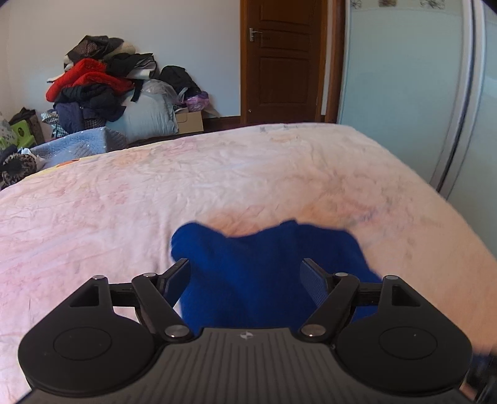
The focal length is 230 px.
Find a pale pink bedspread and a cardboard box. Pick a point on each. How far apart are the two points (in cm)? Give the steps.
Pale pink bedspread: pixel (124, 202), depth ≈ 37.3 cm
Cardboard box: pixel (189, 121), depth ≈ 178.5 cm
Difference across the image ≈ 73.7 cm
Depth difference = 178.5 − 37.3 = 141.2 cm
Total distance = √(difference across the image² + depth difference²) = √(73.7² + 141.2²) = 159.3 cm
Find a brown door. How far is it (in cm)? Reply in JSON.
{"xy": [280, 62], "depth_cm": 193.2}
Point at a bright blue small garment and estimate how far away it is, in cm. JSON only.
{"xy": [264, 249], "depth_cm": 25.4}
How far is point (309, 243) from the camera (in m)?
0.261
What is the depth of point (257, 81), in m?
2.012
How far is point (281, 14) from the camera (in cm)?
161.3
